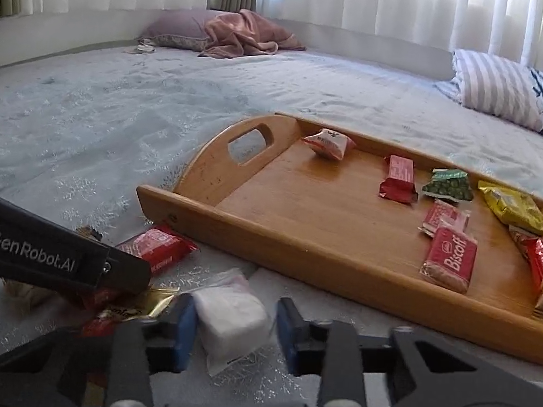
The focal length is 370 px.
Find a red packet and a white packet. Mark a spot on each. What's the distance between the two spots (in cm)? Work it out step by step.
Red packet: at (398, 187), depth ≈ 31.1 cm
White packet: at (234, 320), depth ≈ 13.8 cm
Difference in the image plane ≈ 16.1 cm
Depth difference = 31.1 - 13.8 = 17.3 cm
Distance = √(difference in the image plane² + depth difference²) = √(16.1² + 17.3²) = 23.6 cm
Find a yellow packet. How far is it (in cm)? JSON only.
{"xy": [513, 206], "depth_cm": 29.2}
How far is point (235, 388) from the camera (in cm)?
14.7
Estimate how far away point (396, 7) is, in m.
1.372
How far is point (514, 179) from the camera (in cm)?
41.4
